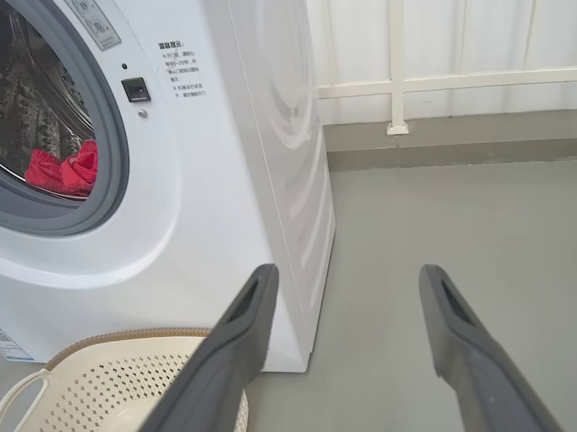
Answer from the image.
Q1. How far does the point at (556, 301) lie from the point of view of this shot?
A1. 57.7 cm

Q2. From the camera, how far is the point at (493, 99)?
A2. 113.5 cm

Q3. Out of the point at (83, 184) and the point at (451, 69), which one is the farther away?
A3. the point at (451, 69)

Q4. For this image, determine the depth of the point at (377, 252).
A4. 79.2 cm

